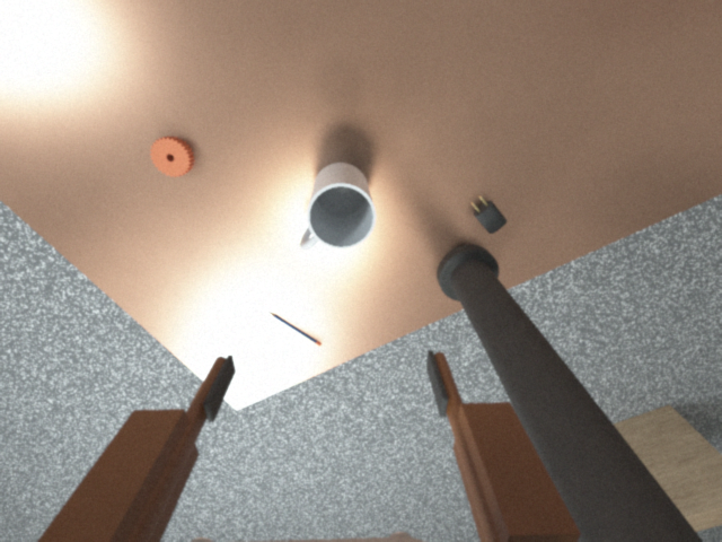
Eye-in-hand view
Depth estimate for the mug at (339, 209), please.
~44.7cm.

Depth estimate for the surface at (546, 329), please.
~160.5cm.

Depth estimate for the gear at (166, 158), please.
~39.4cm.

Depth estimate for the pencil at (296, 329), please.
~53.8cm.

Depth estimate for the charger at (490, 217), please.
~44.9cm.

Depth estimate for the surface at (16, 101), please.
~36.9cm.

